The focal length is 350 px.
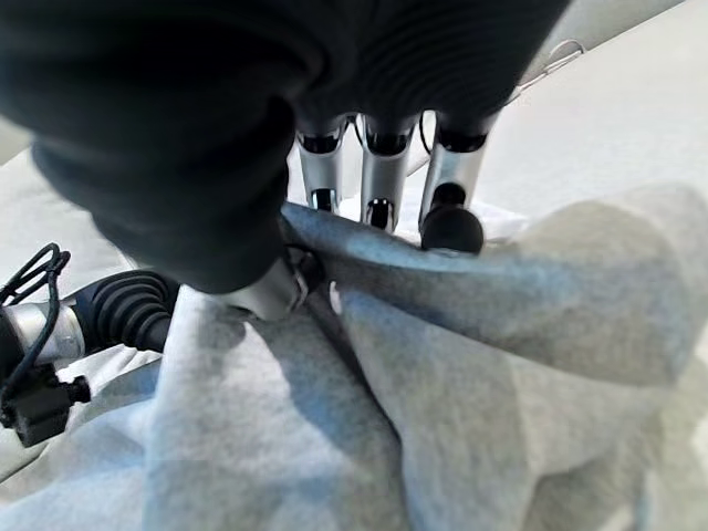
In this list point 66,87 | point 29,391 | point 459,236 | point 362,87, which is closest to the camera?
point 66,87

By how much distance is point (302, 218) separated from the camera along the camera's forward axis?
121 millimetres

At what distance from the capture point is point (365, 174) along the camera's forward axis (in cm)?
13.5

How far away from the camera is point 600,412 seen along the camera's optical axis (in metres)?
0.110

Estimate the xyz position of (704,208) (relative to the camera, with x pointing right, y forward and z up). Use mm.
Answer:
(135, 127, 27)

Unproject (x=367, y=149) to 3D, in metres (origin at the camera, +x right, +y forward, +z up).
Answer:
(0.011, 0.126, 0.048)

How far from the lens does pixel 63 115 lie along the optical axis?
4.5 cm

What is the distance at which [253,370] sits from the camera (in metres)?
0.114

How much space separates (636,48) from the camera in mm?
438

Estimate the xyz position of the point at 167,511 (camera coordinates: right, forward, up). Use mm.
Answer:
(-45, 92, -60)

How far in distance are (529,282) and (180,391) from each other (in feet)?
0.366

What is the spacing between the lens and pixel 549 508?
11.3cm

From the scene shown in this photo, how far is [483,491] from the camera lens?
94 mm

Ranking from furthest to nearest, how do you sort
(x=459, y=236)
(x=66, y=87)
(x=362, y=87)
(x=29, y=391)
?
(x=29, y=391) > (x=459, y=236) > (x=362, y=87) > (x=66, y=87)

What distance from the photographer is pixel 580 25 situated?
509 mm

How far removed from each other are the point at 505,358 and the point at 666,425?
0.244ft

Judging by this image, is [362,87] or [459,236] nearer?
[362,87]

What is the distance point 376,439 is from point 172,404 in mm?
61

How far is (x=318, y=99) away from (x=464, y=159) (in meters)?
0.052

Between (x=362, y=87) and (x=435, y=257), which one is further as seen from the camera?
(x=435, y=257)

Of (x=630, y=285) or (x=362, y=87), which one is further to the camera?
(x=630, y=285)

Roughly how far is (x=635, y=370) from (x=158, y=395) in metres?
0.158

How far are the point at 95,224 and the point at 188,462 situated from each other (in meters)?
0.067
